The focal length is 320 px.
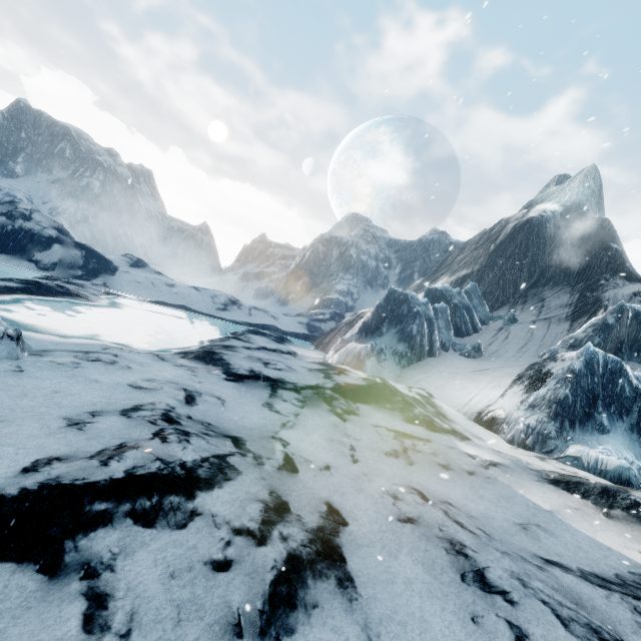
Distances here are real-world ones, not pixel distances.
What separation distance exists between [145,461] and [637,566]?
977cm

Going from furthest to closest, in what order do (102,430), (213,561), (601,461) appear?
(601,461), (102,430), (213,561)

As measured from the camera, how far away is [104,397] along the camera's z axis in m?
7.33

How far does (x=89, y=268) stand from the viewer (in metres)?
34.9

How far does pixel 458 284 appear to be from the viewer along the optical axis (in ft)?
125

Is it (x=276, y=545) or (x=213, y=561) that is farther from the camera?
(x=276, y=545)

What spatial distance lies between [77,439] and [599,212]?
57.7m

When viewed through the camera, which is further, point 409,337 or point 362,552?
point 409,337

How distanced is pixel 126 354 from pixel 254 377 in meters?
4.65

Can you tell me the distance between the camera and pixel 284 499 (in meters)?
5.37

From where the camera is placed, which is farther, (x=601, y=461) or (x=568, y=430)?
(x=568, y=430)

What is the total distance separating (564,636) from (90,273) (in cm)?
4241

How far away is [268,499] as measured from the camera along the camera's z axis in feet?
16.9

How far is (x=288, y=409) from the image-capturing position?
10.1m

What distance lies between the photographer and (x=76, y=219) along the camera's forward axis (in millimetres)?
67250

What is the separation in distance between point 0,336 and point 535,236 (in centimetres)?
4813

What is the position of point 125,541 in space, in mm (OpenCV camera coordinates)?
(-2189, 2482, 3602)

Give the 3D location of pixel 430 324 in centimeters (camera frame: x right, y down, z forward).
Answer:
(916, 29, 2678)

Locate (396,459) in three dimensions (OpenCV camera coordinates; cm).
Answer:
(211, 386, 892)

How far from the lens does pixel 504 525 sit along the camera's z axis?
709 cm

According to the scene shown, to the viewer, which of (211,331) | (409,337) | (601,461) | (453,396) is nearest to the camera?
(601,461)

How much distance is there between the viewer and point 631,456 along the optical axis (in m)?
13.5

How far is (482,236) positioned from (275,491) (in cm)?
4922
